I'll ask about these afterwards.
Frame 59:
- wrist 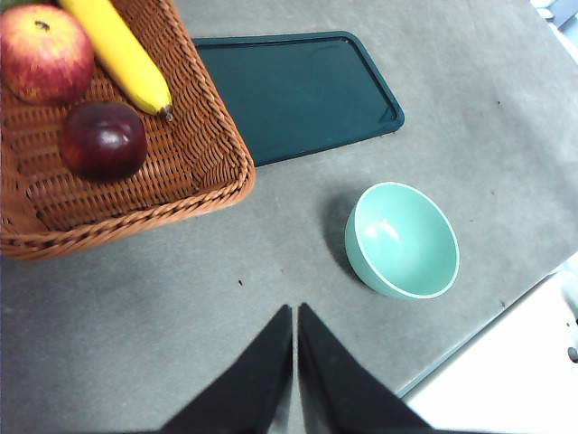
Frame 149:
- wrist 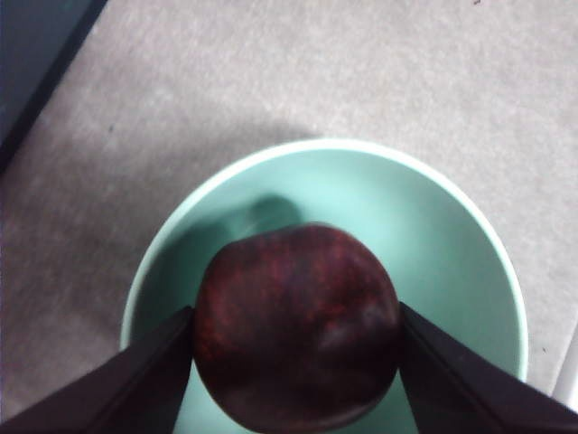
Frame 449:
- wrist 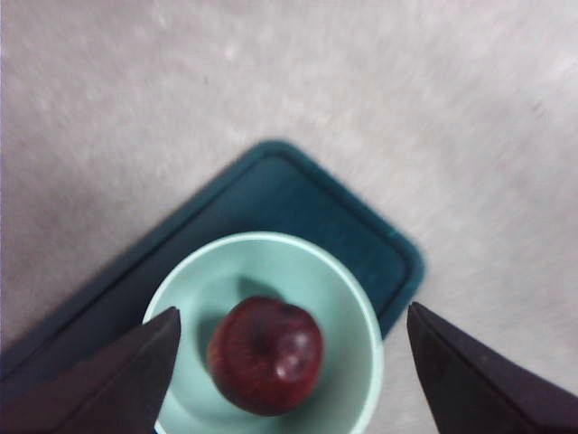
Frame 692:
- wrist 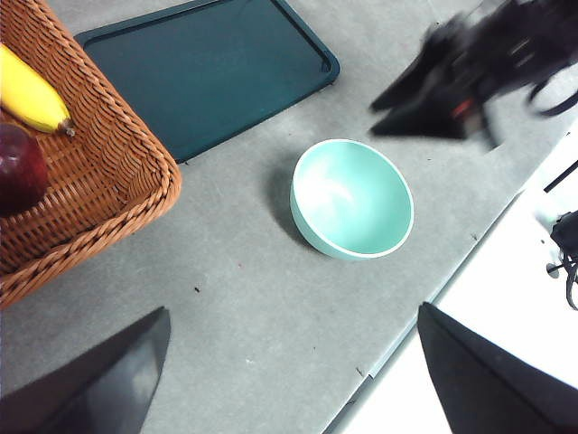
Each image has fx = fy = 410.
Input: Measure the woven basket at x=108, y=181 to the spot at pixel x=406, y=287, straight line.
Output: 297 mm
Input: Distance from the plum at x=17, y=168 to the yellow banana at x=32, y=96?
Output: 72 mm
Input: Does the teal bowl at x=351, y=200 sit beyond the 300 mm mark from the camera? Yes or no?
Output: Yes
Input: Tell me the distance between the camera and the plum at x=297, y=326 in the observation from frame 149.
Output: 96 mm
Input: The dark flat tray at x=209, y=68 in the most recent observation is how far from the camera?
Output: 441 mm
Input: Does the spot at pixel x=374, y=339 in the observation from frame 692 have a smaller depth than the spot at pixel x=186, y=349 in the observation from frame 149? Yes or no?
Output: No
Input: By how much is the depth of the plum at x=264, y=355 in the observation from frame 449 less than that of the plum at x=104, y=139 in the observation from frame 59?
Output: 94 mm
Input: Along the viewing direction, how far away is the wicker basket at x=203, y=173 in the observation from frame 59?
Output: 373 mm
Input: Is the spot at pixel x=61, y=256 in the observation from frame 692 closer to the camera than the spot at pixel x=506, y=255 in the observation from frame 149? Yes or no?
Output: No
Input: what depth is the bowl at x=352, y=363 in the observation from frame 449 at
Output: 229 mm
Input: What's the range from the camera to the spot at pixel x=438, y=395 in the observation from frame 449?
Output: 102 mm
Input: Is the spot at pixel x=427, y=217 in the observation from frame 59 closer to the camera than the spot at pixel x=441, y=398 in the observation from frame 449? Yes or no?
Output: No
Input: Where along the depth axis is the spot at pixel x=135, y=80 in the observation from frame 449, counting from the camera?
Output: 334 mm
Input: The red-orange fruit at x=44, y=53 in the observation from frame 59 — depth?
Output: 299 mm
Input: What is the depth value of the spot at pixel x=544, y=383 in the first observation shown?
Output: 459 mm
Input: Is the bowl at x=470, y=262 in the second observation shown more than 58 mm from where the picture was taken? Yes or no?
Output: Yes
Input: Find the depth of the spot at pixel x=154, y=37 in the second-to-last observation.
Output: 358 mm
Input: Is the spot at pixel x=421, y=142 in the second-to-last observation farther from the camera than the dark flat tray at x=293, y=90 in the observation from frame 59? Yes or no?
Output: No
